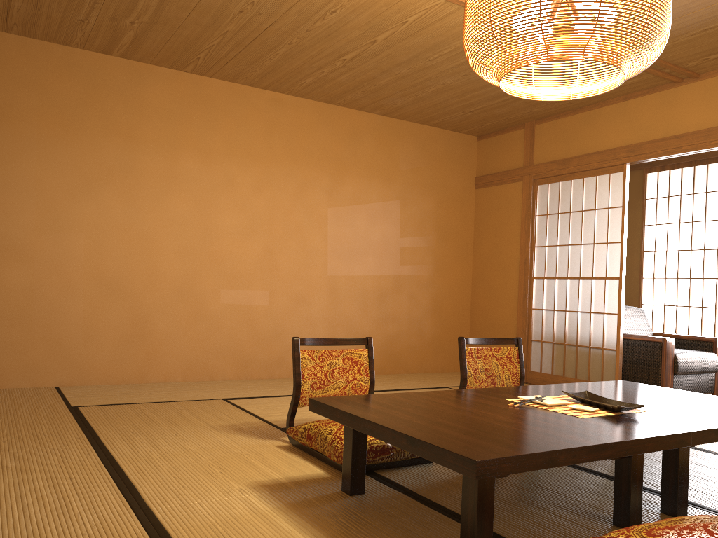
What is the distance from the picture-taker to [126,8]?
388cm

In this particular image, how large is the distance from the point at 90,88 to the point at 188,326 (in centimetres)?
195

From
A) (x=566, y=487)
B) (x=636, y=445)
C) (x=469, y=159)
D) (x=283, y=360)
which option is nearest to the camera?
(x=636, y=445)

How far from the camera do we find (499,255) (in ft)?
20.5

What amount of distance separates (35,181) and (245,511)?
3341 mm

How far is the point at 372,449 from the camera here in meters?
2.72

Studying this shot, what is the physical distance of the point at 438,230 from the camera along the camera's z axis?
636 cm

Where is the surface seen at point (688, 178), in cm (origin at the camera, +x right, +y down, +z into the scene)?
(564, -177, 1063)

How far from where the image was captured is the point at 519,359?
156 inches

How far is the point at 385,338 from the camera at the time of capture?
6.03 m

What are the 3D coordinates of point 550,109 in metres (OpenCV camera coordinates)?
(1.72, -1.54, 5.56)

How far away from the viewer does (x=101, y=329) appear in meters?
4.70

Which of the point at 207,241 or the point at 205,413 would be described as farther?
the point at 207,241

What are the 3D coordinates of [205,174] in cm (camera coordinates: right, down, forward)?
(-126, -88, 510)

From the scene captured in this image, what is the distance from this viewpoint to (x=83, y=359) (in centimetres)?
464

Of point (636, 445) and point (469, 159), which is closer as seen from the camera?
point (636, 445)

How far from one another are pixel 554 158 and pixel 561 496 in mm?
3880

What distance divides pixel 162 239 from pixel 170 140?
0.79m

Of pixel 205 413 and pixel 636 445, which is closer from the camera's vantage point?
pixel 636 445

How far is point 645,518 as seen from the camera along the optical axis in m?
2.31

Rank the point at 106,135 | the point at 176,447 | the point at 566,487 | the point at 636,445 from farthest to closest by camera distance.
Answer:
1. the point at 106,135
2. the point at 176,447
3. the point at 566,487
4. the point at 636,445

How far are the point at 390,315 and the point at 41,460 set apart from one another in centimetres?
380

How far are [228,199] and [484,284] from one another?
2.77 m
